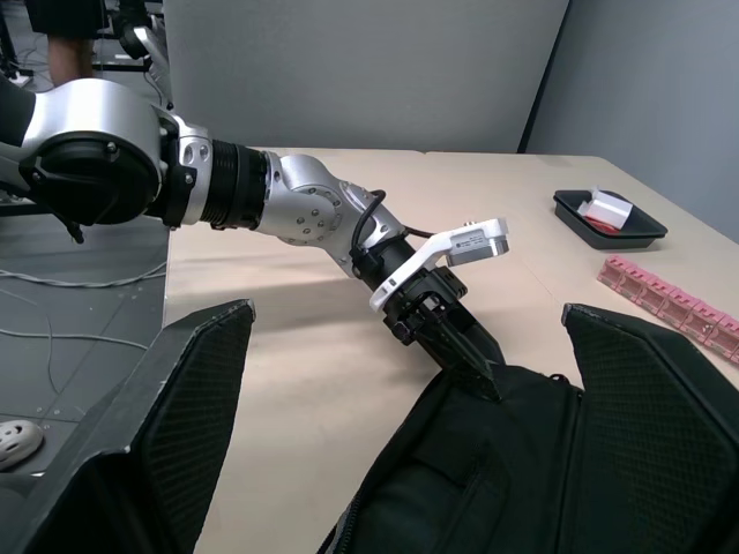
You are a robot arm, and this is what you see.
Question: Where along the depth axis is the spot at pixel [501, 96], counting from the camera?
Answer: Approx. 82.8 centimetres.

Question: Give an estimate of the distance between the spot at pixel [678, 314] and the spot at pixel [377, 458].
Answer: Approx. 37.7 centimetres.

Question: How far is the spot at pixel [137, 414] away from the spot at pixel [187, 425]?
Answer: Approx. 1.0 centimetres.

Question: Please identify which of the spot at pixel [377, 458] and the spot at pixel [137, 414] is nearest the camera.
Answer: The spot at pixel [137, 414].

